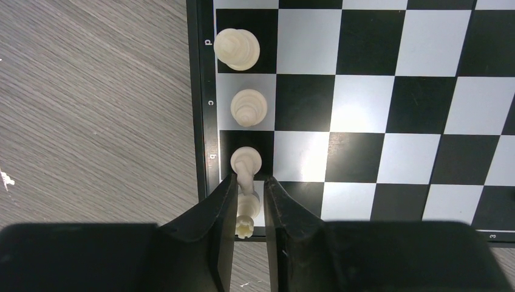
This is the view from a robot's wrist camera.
The forward offset of the white pawn at x=249, y=107 from the gripper's fingertips along the approach axis is 2.4 centimeters.
The gap from the gripper tips to the board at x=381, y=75 is around 9.2 centimeters.
